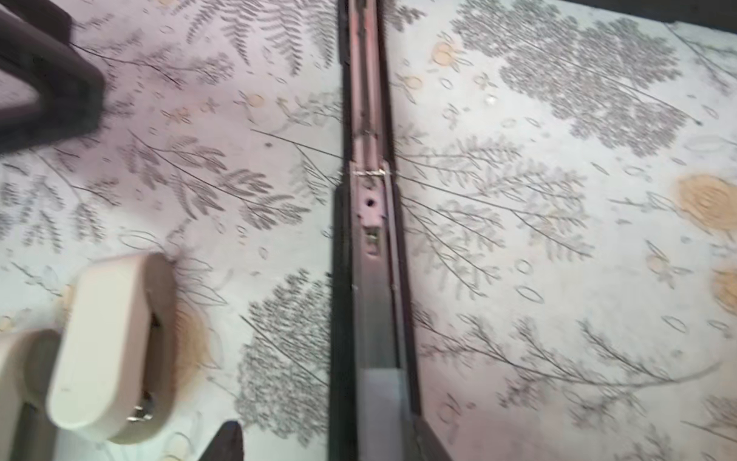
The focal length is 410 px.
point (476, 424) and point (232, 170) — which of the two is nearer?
point (476, 424)

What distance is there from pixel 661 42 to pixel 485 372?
204 millimetres

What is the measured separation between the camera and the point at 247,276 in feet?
0.59

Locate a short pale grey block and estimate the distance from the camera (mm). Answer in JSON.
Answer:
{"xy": [380, 411], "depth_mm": 131}

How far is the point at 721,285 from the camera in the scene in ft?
0.62

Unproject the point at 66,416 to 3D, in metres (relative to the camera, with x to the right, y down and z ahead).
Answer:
(-0.092, 0.053, 0.117)

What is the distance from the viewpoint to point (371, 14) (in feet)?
0.68

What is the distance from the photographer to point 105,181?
0.20 meters

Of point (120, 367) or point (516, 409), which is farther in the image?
point (516, 409)

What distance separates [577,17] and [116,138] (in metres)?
0.27

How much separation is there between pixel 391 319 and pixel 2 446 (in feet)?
0.45

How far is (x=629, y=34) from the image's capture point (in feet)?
0.81

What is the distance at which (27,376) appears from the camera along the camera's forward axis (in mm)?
139

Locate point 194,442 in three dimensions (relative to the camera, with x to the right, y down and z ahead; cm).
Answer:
(-6.7, 7.6, 15.3)

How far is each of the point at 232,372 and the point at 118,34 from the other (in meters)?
0.21

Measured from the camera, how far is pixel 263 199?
19.5 cm

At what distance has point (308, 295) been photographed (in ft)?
0.58

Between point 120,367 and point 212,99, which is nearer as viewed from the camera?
point 120,367
